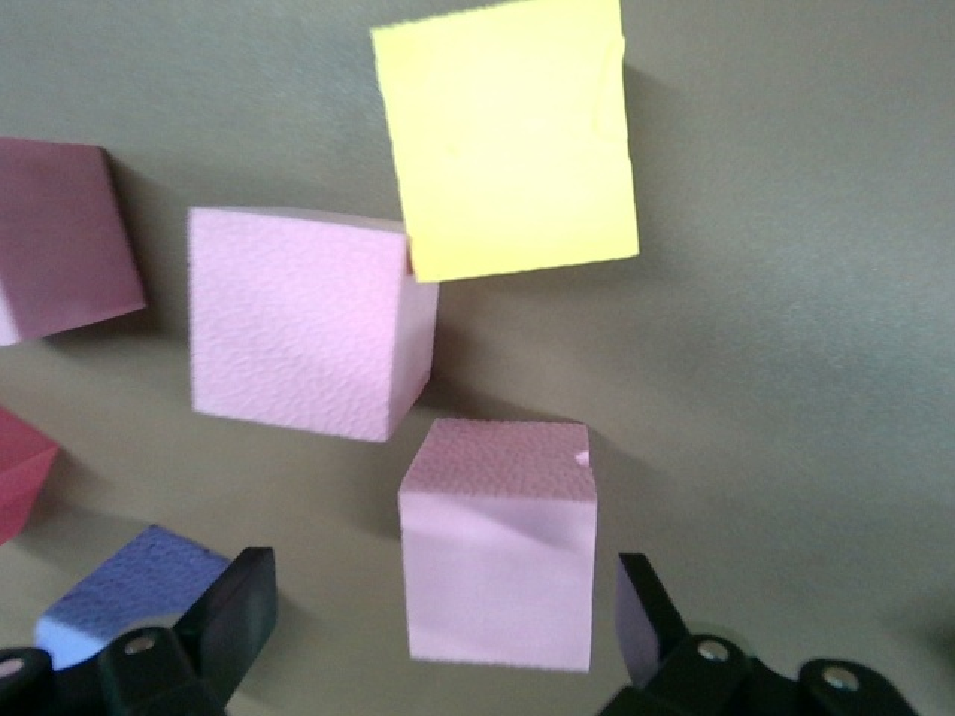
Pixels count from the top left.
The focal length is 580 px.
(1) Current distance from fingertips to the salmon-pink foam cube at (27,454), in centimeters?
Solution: 20.1
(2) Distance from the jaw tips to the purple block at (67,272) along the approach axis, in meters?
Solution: 0.040
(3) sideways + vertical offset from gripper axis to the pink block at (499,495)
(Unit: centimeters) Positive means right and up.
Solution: +1.5, +2.2
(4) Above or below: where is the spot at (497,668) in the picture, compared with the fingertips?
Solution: below
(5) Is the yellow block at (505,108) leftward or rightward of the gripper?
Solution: right
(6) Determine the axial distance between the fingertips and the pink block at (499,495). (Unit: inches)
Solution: 0.4
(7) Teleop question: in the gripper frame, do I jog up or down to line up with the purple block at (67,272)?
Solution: up
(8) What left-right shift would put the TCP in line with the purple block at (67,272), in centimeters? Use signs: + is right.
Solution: -13.2
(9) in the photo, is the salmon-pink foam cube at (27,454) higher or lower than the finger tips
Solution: higher
